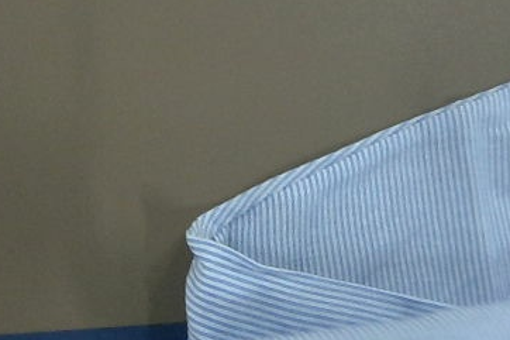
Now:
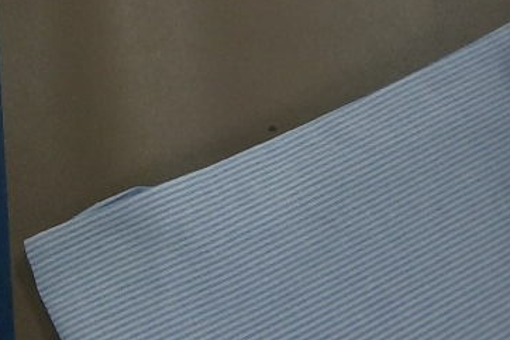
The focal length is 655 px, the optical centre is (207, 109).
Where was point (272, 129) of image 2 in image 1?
out of view
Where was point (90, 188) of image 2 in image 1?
out of view
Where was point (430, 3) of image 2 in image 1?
out of view
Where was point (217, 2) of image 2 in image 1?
out of view
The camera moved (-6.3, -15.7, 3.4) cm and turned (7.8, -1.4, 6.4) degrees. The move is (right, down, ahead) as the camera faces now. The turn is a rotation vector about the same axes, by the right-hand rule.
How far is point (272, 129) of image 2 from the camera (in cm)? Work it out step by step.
Match in image 1: out of view, so can't triangulate
Depth by eye ≈ 29.0 cm
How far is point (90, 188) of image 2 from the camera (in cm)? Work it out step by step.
Match in image 1: out of view, so can't triangulate
Depth by eye ≈ 27.8 cm
